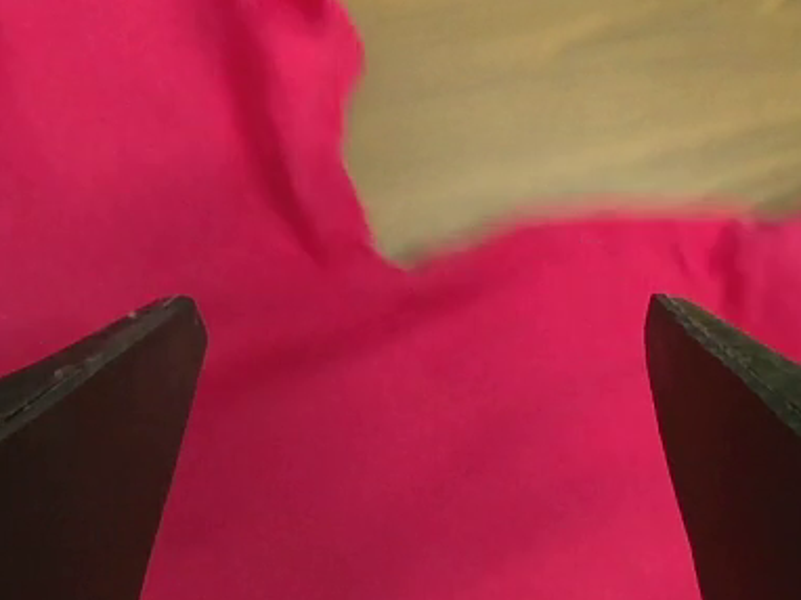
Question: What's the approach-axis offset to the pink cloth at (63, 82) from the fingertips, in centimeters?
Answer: 9.2 cm.

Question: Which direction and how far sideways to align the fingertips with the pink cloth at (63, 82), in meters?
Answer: 0.103 m to the left.

